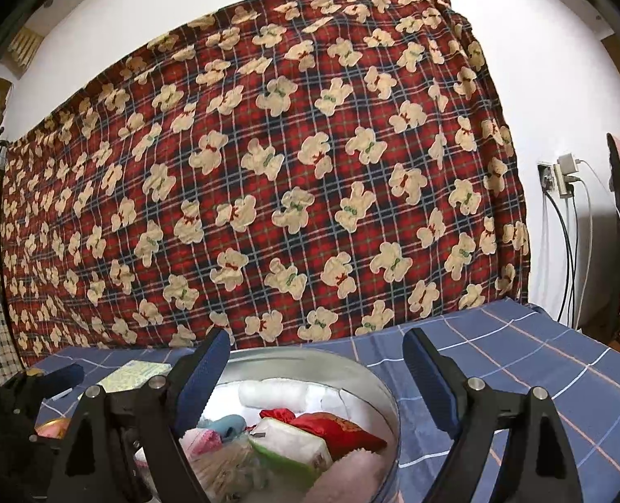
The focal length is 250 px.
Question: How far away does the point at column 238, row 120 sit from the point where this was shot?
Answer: approx. 15.0 inches

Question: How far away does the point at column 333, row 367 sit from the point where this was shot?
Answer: approx. 10.0 inches

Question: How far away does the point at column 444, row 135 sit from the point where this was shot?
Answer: approx. 16.0 inches

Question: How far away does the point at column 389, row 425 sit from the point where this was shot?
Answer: approx. 6.8 inches

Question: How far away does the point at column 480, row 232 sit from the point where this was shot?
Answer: approx. 16.4 inches

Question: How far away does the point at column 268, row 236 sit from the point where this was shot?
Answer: approx. 16.4 inches

